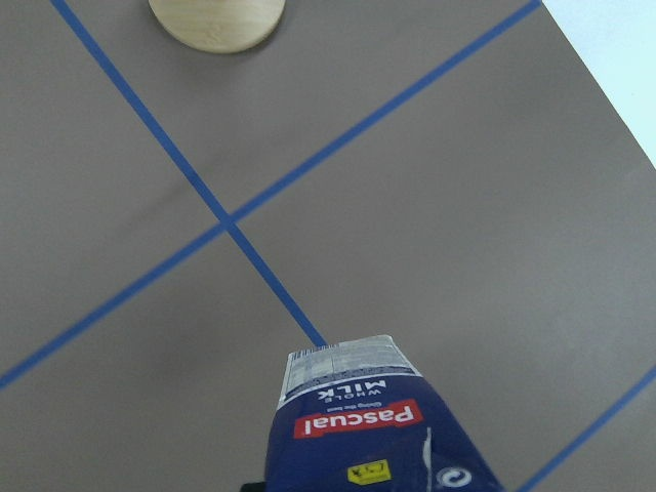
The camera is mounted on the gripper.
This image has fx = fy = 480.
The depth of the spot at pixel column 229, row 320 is 44.1 cm.
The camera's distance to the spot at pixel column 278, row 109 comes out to 45.1 cm.
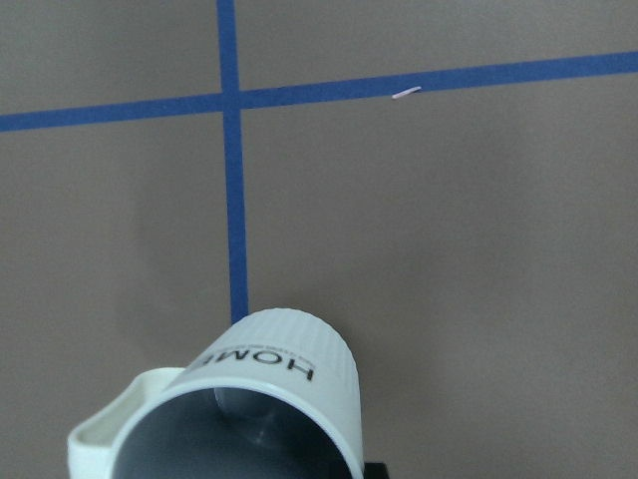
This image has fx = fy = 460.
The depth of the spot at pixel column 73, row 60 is 26.2 cm.
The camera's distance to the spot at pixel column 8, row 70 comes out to 26.8 cm.
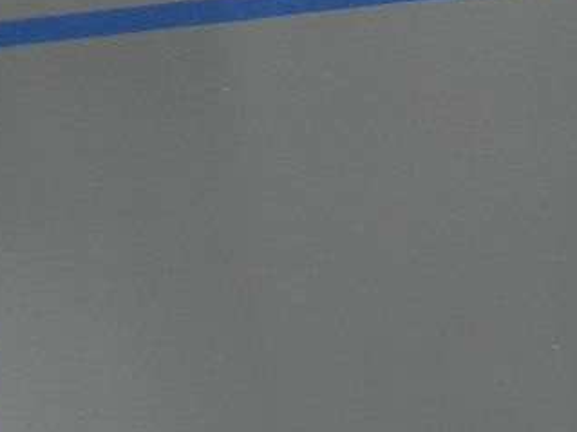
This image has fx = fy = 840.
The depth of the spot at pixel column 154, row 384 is 32.9 cm.
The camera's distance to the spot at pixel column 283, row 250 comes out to 32.5 cm.
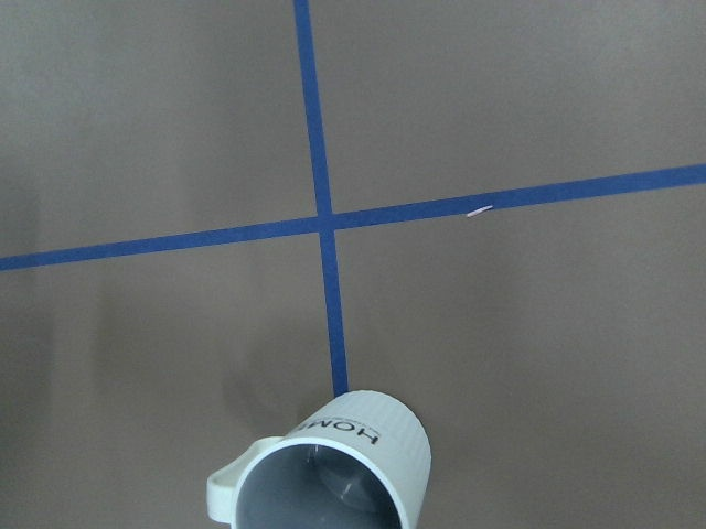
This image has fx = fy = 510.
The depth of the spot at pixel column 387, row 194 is 30.3 cm.
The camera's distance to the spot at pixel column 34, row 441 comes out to 37.5 cm.
